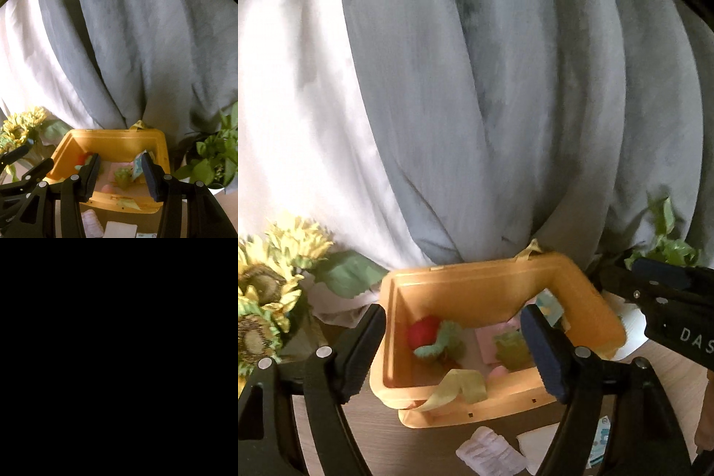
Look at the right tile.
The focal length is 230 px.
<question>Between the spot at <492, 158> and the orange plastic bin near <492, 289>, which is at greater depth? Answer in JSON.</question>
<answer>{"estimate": "orange plastic bin near <492, 289>"}</answer>
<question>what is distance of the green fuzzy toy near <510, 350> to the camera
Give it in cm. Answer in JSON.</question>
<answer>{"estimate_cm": 30.2}</answer>
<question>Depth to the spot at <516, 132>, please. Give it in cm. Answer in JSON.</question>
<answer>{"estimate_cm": 24.2}</answer>
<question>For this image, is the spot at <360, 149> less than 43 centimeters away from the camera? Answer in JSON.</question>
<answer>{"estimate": true}</answer>
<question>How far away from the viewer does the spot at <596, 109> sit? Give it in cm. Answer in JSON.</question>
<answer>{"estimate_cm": 20.0}</answer>
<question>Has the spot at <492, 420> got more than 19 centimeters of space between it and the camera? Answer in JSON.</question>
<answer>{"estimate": true}</answer>
